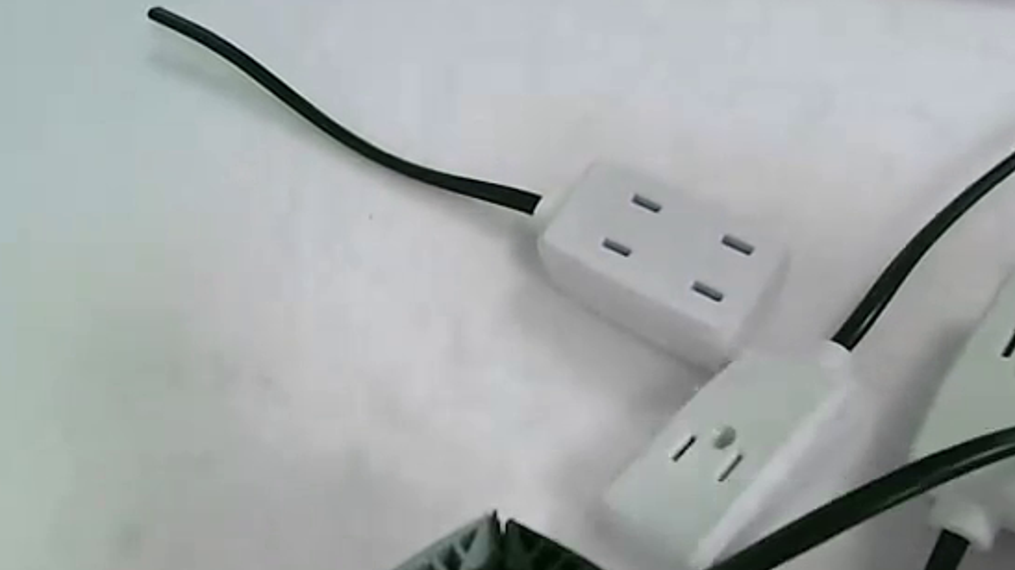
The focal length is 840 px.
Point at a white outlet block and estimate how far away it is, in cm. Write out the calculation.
Location: (658, 260)
Endpoints: (548, 201), (756, 311)
Apparent size = √((756 - 548)² + (311 - 201)²) = 235 px
Real size ≈ 4.6 cm
Distance = focal length × real size / apparent size = 840 × 4.6 / 235 = 16.4 cm
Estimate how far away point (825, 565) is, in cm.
15.2
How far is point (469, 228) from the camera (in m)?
0.179
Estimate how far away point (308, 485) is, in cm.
16.9
